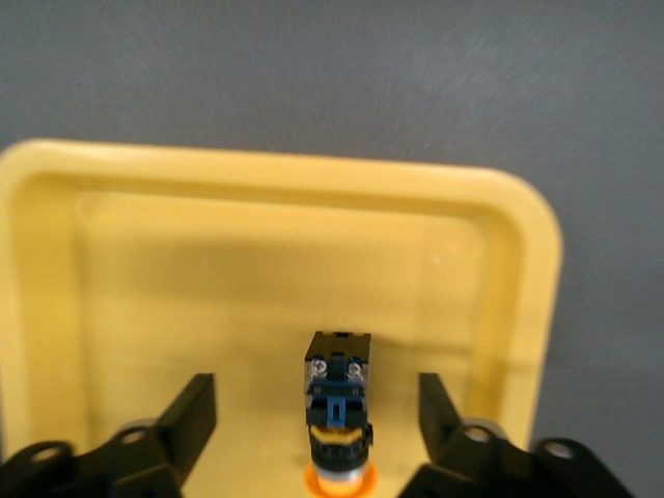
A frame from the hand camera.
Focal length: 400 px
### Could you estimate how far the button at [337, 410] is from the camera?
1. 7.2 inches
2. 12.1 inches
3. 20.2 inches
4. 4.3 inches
1.

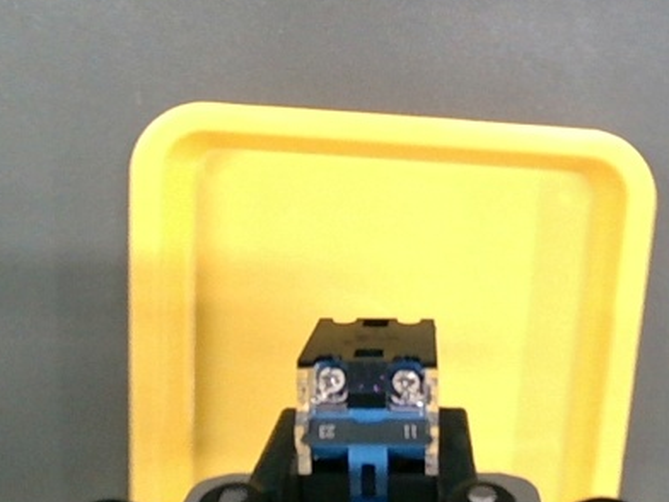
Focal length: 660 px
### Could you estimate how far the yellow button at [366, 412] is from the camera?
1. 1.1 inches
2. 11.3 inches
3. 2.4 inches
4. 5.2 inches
4.

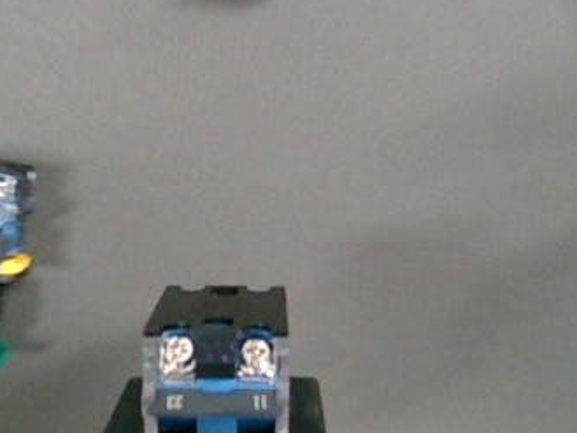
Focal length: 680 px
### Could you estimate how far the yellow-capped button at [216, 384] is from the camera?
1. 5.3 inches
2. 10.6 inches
1.

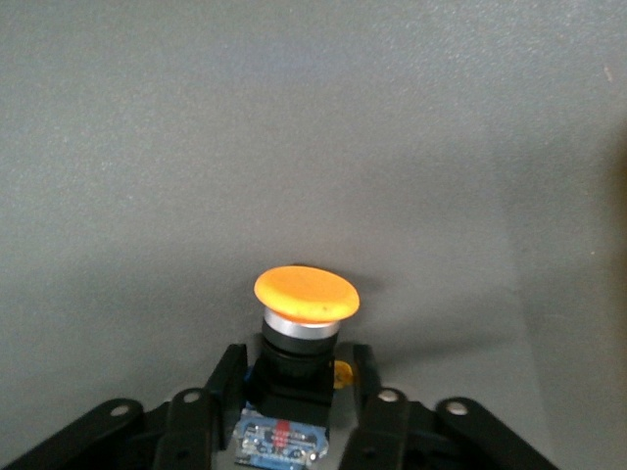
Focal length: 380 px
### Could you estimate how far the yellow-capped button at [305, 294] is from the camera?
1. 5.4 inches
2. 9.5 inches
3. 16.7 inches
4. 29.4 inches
1.

